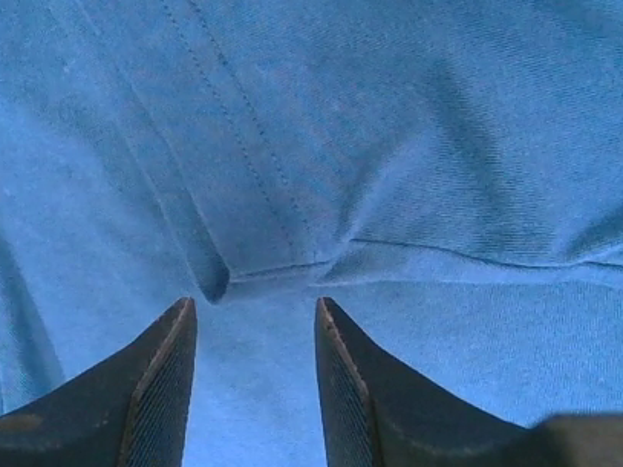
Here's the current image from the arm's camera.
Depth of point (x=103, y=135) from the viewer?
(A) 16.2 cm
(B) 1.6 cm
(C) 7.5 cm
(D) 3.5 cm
A
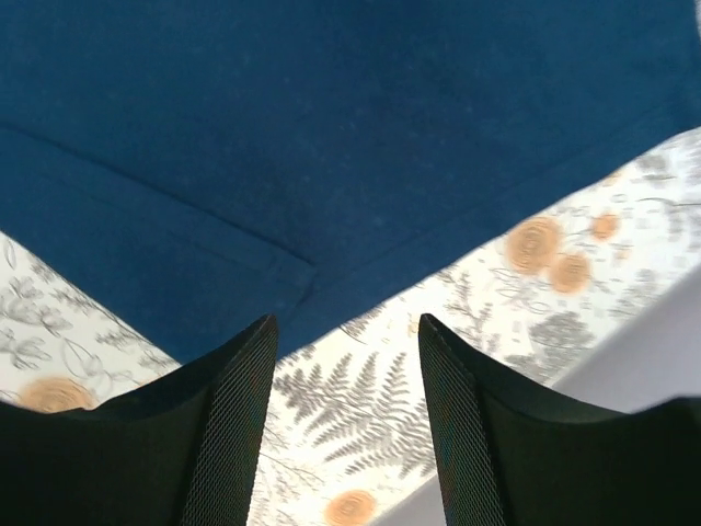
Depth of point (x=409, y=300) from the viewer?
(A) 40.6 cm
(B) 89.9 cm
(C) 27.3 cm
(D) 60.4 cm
C
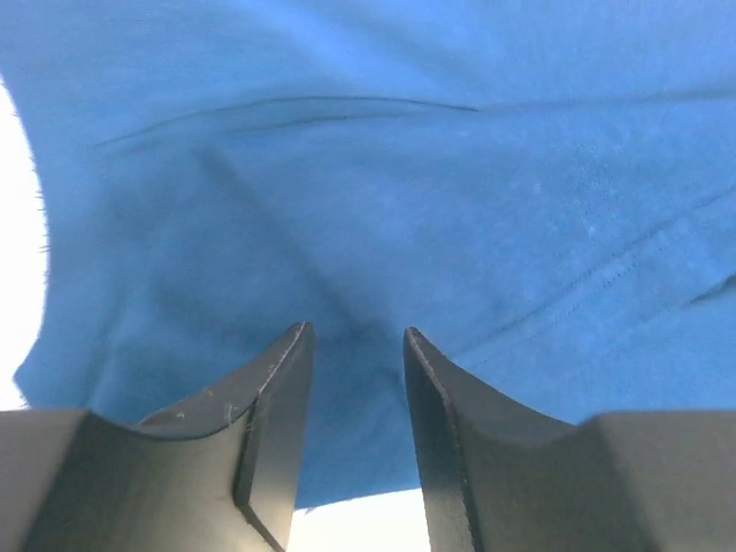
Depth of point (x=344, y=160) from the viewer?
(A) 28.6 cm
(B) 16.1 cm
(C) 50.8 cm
B
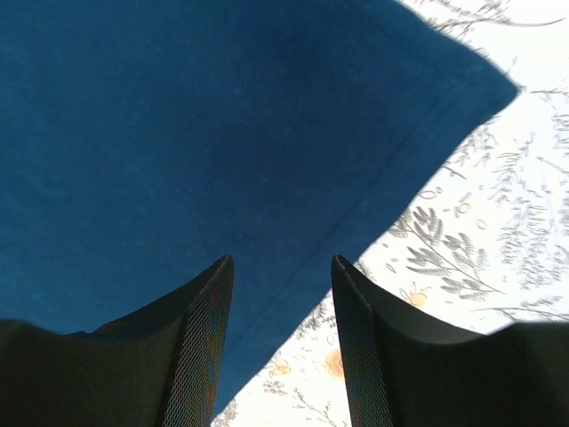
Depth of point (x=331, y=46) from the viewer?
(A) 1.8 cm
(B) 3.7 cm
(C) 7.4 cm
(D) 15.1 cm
D
